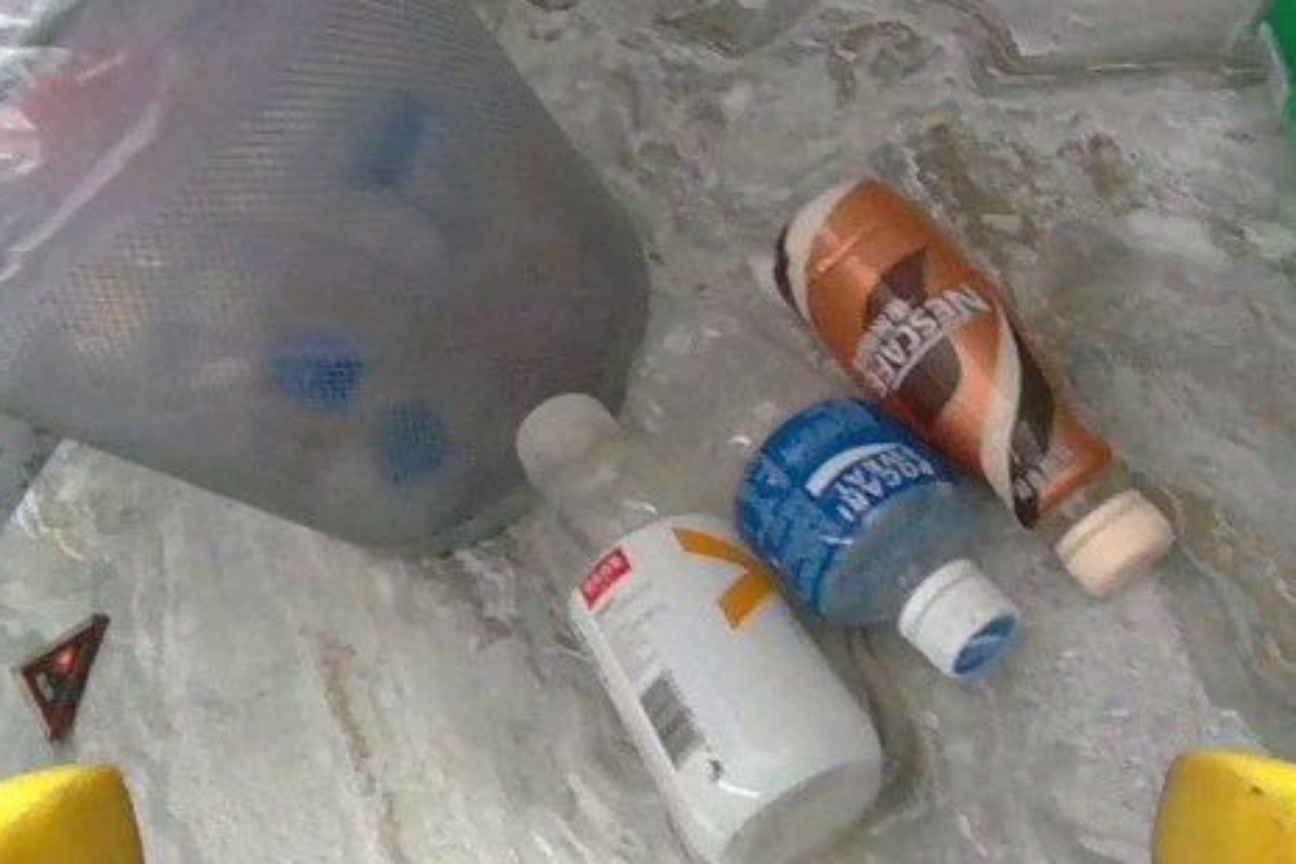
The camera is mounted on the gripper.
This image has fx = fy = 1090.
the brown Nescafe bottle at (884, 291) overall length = 6 inches
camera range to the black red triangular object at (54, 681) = 23 inches
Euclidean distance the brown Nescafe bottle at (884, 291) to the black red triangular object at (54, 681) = 19 inches
